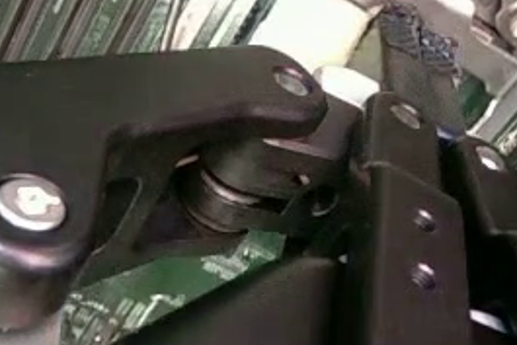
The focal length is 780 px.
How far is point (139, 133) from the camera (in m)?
0.09
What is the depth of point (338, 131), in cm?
12.2
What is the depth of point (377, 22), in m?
0.16
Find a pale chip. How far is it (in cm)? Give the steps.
Pixel: (293, 18)
Edges: (272, 6), (350, 53)
Apparent size = √((350 - 272)² + (53 - 6)²) = 91 px
Real size ≈ 1.9 cm
Distance from the camera = focal length × real size / apparent size = 780 × 1.9 / 91 = 16.3 cm
